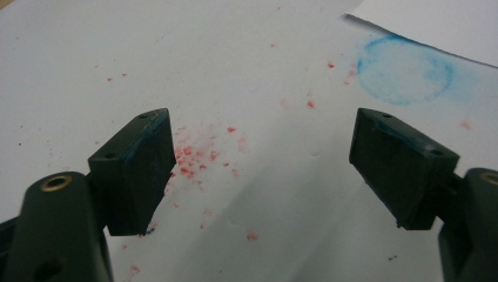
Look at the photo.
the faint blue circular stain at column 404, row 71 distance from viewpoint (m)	0.136
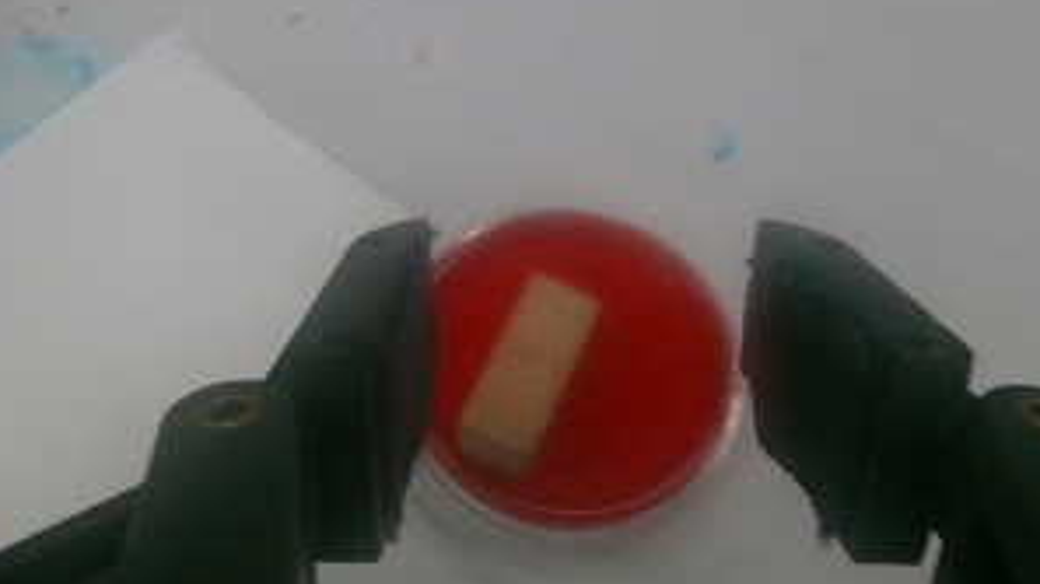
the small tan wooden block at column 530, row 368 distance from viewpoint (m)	0.148
